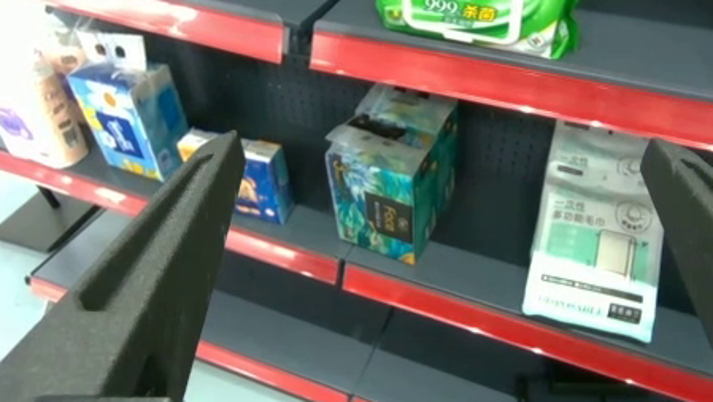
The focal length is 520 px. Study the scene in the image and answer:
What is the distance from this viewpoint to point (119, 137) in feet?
2.907

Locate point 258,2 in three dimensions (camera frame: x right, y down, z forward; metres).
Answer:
(-0.104, -0.213, 0.563)

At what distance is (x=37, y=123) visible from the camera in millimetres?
910

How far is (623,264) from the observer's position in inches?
27.25

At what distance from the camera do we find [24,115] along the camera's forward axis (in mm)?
904

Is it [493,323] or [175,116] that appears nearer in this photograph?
[493,323]

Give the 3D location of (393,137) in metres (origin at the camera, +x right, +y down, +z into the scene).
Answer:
(0.051, -0.086, 0.704)

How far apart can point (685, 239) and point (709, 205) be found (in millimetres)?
11

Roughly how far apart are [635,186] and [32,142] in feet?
3.228

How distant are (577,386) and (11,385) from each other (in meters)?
1.088

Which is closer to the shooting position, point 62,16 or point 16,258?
point 62,16

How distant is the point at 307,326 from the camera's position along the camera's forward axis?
111.0 cm

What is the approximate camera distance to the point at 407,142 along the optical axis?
699mm

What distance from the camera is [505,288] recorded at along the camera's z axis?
753 mm

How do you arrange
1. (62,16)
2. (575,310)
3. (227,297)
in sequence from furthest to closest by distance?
1. (227,297)
2. (62,16)
3. (575,310)

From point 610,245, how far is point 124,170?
2.625 feet

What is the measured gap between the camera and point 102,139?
912 mm

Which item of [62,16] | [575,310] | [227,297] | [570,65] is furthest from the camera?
[227,297]

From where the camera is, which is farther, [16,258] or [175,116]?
[16,258]

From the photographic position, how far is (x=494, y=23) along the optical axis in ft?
1.504

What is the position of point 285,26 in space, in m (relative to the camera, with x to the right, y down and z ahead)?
(-0.071, -0.178, 0.534)

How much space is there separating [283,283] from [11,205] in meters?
0.896
